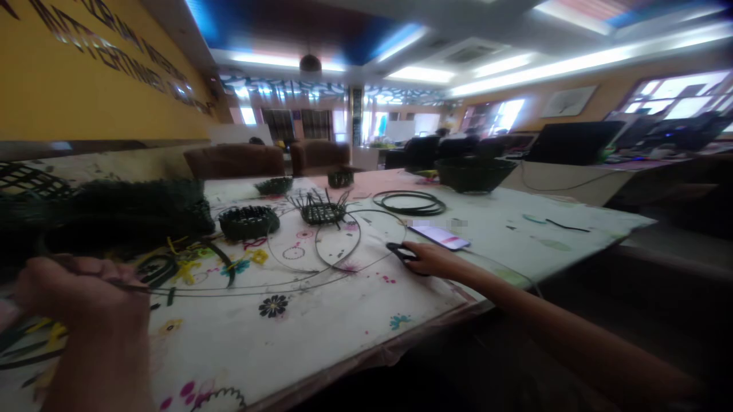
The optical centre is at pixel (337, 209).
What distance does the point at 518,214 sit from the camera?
2.165 feet

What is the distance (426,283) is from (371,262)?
0.399 feet

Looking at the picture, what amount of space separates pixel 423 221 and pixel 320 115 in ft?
19.218

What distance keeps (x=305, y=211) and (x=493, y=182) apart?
2.871 feet

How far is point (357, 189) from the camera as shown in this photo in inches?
38.24

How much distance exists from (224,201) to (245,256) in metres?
0.586

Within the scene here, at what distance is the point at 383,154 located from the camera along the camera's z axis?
142.71 inches

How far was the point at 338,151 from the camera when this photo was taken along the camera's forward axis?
1956 mm

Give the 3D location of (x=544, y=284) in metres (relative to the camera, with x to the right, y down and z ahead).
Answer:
(0.437, 0.209, 0.376)

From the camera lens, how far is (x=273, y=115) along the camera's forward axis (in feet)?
15.635

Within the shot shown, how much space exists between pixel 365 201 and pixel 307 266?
487 millimetres

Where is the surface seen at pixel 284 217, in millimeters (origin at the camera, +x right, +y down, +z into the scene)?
(-200, 40, 656)

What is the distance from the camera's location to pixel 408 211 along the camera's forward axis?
70.4 cm

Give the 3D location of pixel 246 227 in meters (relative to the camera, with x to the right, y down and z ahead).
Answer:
(-0.279, 0.073, 0.540)

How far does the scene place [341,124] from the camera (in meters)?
5.308

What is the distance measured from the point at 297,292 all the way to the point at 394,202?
0.594 meters

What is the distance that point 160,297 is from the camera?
35.1 cm

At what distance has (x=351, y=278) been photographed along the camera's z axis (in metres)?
0.379
